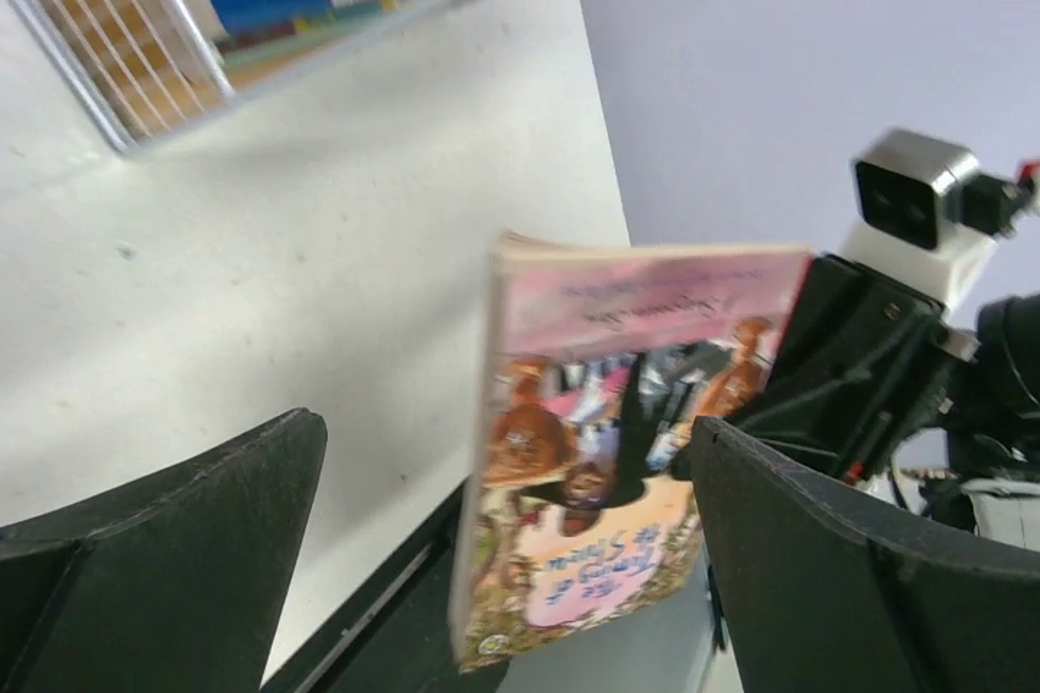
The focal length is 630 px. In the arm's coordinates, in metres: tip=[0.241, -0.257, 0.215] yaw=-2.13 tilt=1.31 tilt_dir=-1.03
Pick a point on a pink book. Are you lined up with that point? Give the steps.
Pink book: pixel (633, 340)
Spot straight below the gripper: (83, 428)
Gap right in the image: about 0.079 m
Gap up in the image: about 0.033 m
Image right, in the arm's axes = (cos(yaw), sin(yaw)) = (cos(-2.13), sin(-2.13)) = (-0.531, -0.848)
Image up, in the arm's axes = (-sin(yaw), cos(yaw)) = (0.848, -0.531)
Move = gap right * image right + gap up * image up = 0.079 * (-0.531, -0.848) + 0.033 * (0.848, -0.531) = (-0.014, -0.085) m
New position = tip + move = (0.241, -0.257) + (-0.014, -0.085) = (0.227, -0.342) m
Distance to move = sqrt((-0.014)^2 + (-0.085)^2) = 0.086 m
Lined up (within 0.02 m)? 0.086 >= 0.02, so no
